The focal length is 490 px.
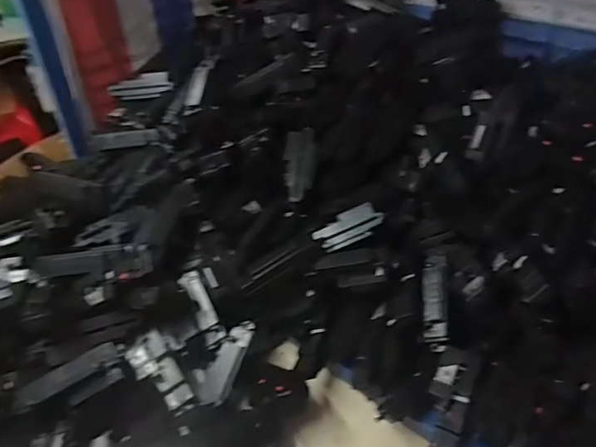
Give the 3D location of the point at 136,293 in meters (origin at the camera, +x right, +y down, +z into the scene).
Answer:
(-0.159, 0.069, 0.501)

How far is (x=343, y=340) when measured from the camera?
52.7 cm

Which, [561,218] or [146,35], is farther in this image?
[146,35]

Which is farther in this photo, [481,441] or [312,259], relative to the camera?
[312,259]

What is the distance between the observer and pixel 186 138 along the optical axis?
63.0 cm

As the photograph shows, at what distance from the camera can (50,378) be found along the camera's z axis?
1.565 ft

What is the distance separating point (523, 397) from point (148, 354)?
0.359m

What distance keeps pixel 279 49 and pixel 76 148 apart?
352mm

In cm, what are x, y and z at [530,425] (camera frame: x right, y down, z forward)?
(19.3, 16.8, 41.0)

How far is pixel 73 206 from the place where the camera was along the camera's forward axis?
1.995ft

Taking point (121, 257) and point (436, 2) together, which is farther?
point (436, 2)

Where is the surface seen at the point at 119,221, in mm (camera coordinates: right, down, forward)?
(-218, -3, 618)

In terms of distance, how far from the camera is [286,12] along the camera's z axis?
2.459 feet

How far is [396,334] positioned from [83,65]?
23.09 inches

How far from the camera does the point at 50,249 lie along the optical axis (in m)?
0.593

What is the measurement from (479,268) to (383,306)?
10.8 centimetres

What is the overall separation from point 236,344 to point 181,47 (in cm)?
50.7

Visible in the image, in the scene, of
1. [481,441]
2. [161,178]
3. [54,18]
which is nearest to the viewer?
[481,441]

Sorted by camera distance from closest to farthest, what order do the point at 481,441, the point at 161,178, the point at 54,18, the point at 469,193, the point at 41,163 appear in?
the point at 481,441 → the point at 469,193 → the point at 161,178 → the point at 54,18 → the point at 41,163

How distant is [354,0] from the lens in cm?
69.7

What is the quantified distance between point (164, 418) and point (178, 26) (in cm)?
58.8

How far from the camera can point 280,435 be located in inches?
19.25

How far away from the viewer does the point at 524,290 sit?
0.449 metres
